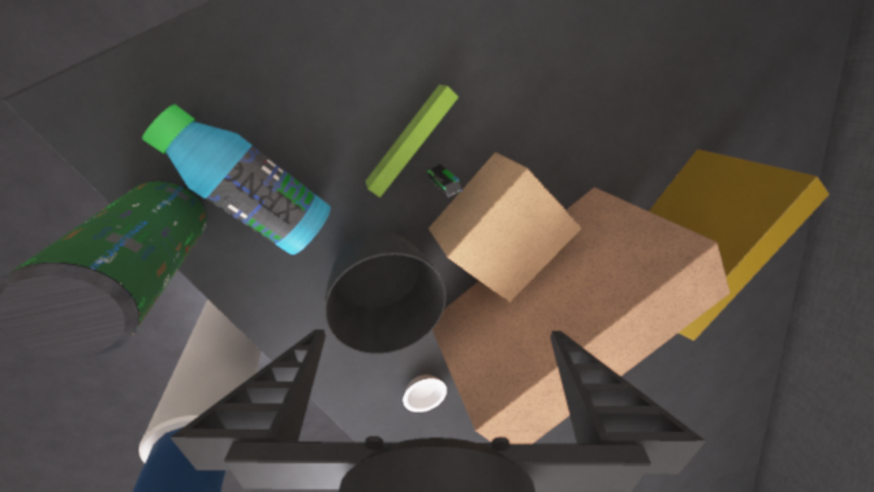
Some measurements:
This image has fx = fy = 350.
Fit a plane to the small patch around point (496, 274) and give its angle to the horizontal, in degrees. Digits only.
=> 0
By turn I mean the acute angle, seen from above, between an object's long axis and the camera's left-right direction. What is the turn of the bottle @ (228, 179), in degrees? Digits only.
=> 47
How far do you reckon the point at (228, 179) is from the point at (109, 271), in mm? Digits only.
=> 89
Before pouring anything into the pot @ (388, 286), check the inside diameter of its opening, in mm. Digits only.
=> 100
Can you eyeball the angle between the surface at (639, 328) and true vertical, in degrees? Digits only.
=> 90
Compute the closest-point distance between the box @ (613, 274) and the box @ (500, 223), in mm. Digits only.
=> 5
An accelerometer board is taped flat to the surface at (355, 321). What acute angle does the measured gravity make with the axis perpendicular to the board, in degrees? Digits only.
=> 81
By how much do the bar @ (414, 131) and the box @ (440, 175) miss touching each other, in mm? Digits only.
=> 26
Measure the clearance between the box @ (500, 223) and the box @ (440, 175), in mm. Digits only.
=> 25
